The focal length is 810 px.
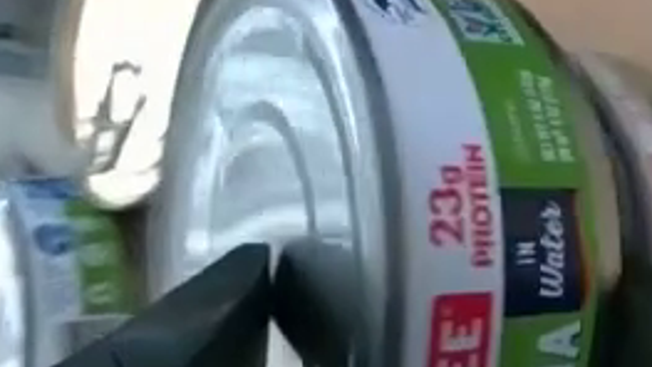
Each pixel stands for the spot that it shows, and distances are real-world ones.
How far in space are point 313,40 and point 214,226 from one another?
0.128 feet

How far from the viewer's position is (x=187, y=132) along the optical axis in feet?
0.432

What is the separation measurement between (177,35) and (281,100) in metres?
0.095

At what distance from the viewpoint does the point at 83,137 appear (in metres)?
0.228

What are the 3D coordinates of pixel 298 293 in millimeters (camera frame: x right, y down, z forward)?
(-3, 14, 100)

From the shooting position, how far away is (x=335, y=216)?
3.65 inches

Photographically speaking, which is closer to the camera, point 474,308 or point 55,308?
point 474,308

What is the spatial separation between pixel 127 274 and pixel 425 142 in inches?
5.58

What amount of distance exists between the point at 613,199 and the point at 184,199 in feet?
0.226

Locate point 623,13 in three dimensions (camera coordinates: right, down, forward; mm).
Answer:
(56, -32, 147)

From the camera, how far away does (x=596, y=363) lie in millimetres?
96

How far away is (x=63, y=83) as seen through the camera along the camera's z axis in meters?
0.239

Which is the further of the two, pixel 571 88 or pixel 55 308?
pixel 55 308

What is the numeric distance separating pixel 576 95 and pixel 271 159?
4.0 cm

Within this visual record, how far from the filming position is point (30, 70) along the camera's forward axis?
2945mm

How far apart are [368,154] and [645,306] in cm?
3.5

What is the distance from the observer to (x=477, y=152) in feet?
0.293

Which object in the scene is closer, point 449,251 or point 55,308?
point 449,251

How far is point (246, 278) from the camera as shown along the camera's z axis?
96 millimetres

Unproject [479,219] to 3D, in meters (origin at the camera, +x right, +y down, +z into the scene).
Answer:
(0.017, 0.004, 0.088)

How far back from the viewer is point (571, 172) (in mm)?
93
